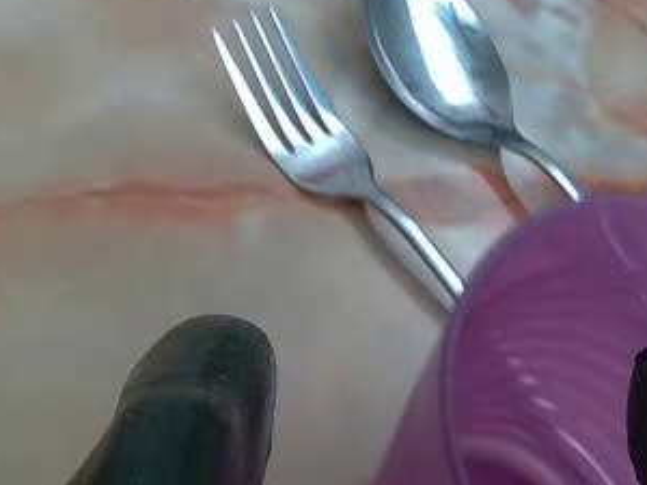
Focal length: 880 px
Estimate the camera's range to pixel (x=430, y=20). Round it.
Looks like 24 cm.
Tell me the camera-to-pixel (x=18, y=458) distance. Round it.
Somewhere near 17 cm.
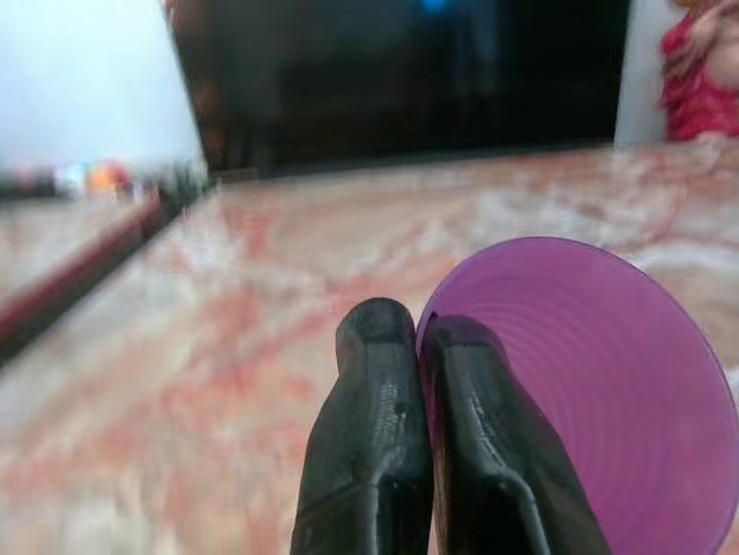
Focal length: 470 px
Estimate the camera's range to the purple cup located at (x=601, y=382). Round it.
Looks like 12 cm.
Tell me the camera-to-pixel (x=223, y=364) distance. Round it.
Somewhere near 34 cm.
